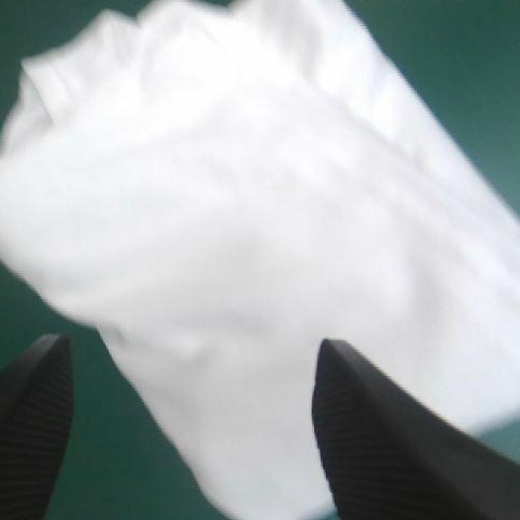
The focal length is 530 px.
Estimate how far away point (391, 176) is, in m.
0.238
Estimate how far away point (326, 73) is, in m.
0.259
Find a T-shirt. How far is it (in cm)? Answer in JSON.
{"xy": [254, 249], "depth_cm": 25.3}
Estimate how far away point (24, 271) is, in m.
0.288
